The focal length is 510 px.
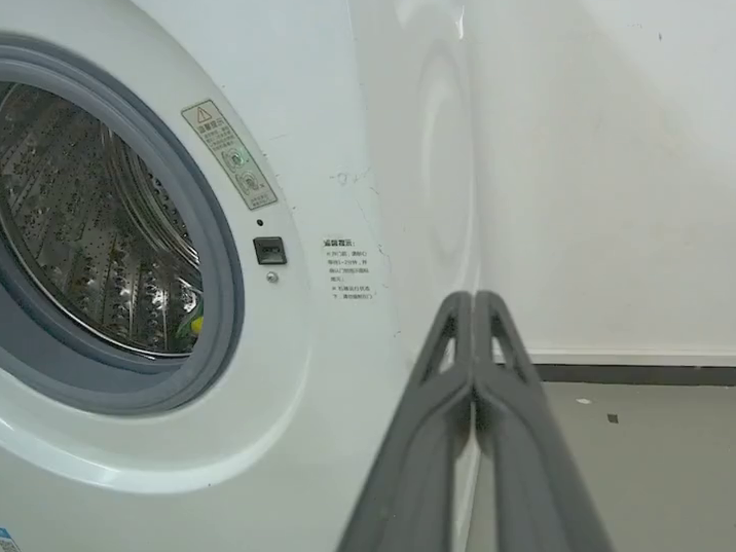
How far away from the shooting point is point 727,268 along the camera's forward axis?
0.75 meters

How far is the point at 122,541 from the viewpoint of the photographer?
1.997 feet

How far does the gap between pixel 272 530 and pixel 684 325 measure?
0.72m

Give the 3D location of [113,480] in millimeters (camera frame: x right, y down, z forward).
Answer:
(-259, 212, 572)

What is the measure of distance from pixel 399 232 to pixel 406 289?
4.7 cm

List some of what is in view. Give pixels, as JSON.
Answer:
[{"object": "bare floor", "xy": [593, 462]}]

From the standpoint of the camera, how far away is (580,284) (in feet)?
2.76

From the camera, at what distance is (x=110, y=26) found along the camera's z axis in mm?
370

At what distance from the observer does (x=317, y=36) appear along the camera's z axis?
1.016ft

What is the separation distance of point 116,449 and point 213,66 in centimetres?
42.0

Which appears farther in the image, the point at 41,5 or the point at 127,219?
the point at 127,219

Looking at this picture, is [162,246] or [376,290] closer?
[376,290]

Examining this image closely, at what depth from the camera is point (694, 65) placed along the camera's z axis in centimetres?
66.0

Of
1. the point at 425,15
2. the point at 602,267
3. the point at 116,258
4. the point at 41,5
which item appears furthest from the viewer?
the point at 602,267

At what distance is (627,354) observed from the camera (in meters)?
0.86

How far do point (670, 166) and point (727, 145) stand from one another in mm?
86

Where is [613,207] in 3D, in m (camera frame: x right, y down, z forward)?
(0.396, -0.113, 0.775)

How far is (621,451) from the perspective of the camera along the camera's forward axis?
0.75 m
